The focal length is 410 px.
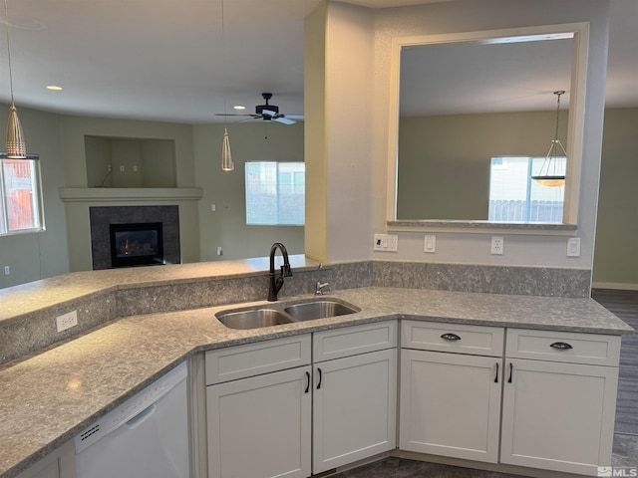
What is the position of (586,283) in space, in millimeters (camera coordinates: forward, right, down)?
(2459, 1603, 266)

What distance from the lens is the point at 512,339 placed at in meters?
2.06

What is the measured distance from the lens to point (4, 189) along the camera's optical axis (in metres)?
5.84

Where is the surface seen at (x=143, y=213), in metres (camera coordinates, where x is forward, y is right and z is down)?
(7.59, -3.25, -0.47)

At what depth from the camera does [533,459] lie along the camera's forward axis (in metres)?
2.12

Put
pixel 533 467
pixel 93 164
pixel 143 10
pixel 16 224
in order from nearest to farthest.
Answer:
pixel 533 467 < pixel 143 10 < pixel 16 224 < pixel 93 164

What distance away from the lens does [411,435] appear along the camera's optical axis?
2.28 metres

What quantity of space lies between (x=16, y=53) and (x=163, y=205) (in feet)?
14.1

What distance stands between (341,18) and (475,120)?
420 centimetres

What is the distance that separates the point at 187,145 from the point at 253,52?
4691mm

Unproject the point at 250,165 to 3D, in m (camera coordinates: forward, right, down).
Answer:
(7.75, -1.29, -1.38)

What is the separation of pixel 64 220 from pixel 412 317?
6.81 metres

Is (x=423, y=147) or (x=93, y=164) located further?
(x=93, y=164)

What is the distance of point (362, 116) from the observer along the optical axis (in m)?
2.63

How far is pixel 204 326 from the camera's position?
1.99m

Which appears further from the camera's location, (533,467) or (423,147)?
(423,147)

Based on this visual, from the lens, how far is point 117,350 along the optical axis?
1.69 m

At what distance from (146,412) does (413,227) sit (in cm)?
187

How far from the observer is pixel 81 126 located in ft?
22.8

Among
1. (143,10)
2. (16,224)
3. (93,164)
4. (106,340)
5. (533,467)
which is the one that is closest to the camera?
(106,340)

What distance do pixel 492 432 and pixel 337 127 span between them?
6.34 ft

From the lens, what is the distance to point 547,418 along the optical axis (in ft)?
6.82

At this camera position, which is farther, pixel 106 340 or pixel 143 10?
pixel 143 10
